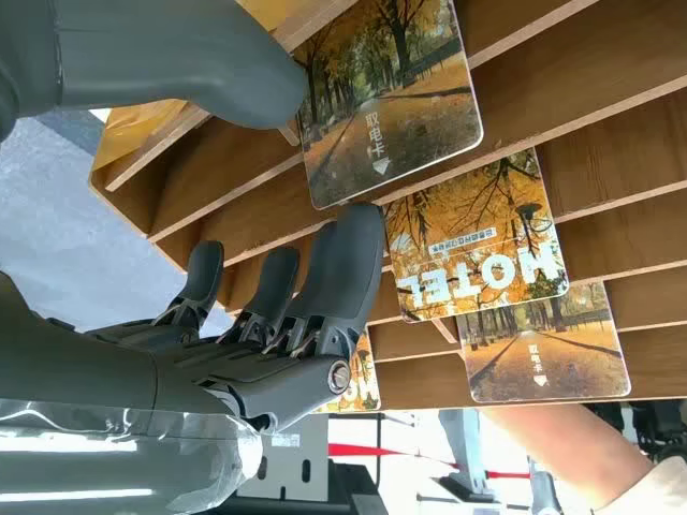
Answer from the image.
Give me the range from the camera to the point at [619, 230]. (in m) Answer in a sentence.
The point at [619, 230] has a depth from the camera of 0.156 meters.
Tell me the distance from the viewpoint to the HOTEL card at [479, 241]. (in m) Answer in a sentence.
The camera is separated from the HOTEL card at [479, 241] by 0.151 meters.
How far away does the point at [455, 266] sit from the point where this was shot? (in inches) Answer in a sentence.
The point at [455, 266] is at a depth of 6.1 inches.
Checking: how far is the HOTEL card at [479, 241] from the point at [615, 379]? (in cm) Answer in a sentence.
The estimated distance from the point at [615, 379] to the HOTEL card at [479, 241] is 7.3 centimeters.
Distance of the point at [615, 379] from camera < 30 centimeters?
Yes
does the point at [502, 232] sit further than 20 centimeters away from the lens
No
